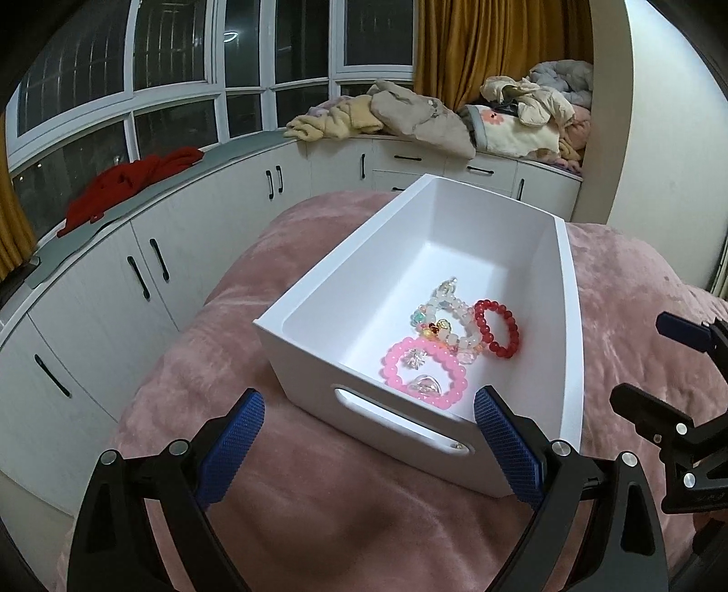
Question: How far is pixel (x=275, y=387) from me, looking through this camera?
A. 12 centimeters
B. 22 centimeters
Answer: B.

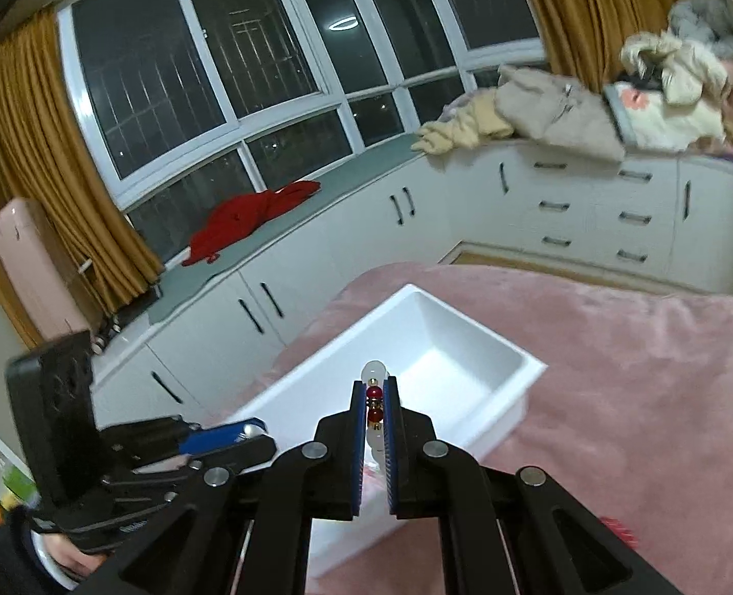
Question: How far is pixel (x=352, y=345) from me, looking through this camera?
A. 33 centimeters
B. 62 centimeters
C. 115 centimeters
D. 215 centimeters
Answer: A.

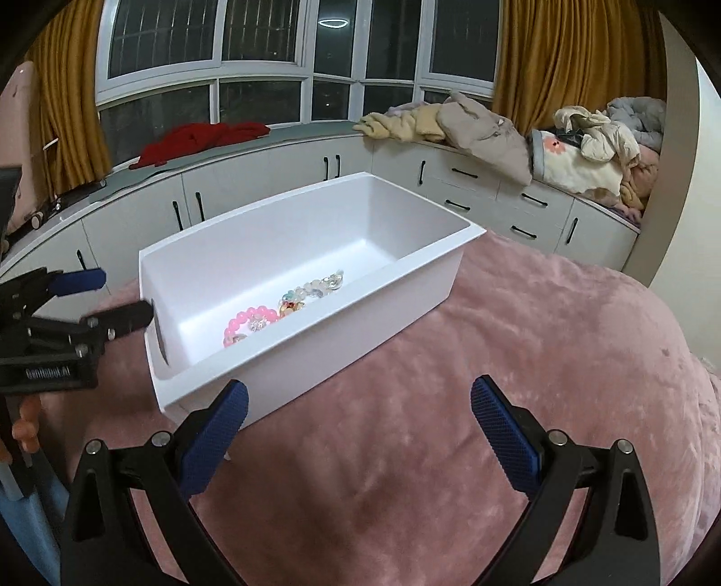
Question: How far is pixel (x=303, y=530) from me, looking through this camera?
A. 5 centimeters
B. 8 centimeters
C. 3 centimeters
D. 13 centimeters
Answer: D.

